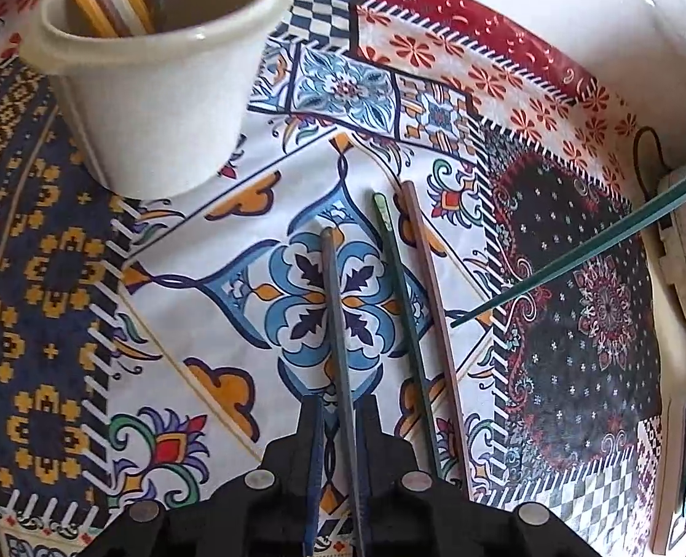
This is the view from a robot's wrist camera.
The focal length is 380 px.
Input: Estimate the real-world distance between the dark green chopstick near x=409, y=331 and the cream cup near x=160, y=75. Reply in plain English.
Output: Best guess: 6.0 inches.
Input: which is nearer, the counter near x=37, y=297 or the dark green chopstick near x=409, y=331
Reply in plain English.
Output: The counter is closer.
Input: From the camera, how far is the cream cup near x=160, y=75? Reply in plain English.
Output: Looks like 3.4 inches.
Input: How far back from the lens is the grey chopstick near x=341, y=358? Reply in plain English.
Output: It's about 6.6 inches away.
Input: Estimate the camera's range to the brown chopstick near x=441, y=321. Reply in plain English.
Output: It's roughly 7.4 inches from the lens.
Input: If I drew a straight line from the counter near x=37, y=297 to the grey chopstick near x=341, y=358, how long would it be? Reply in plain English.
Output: Looks like 5.6 inches.
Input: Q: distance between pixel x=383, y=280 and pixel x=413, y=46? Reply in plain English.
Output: They're about 8.1 inches apart.
